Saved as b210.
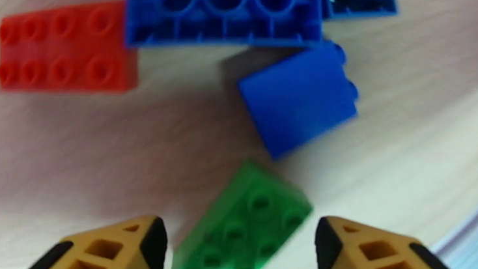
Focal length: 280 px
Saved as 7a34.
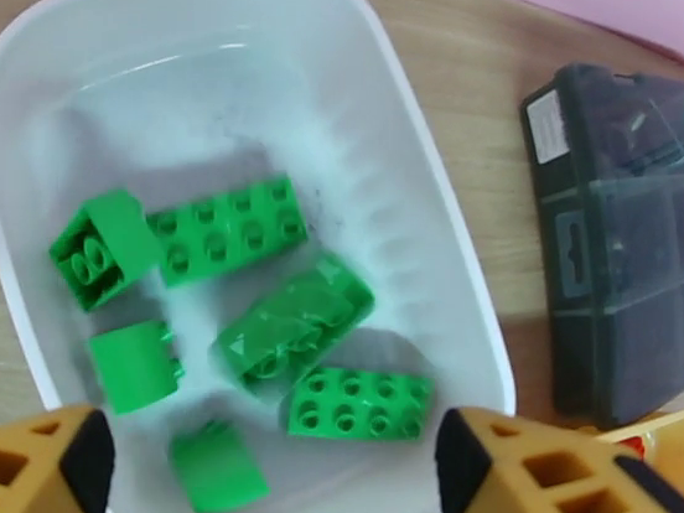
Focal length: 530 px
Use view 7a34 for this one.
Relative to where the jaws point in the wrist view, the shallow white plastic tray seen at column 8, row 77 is 0.038 metres up.
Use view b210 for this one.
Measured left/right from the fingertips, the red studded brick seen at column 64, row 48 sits 0.064 metres left.
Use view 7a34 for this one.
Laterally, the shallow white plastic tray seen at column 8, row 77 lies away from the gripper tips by 0.100 metres left.
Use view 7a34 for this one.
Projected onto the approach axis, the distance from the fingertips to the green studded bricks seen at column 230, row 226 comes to 0.121 metres.
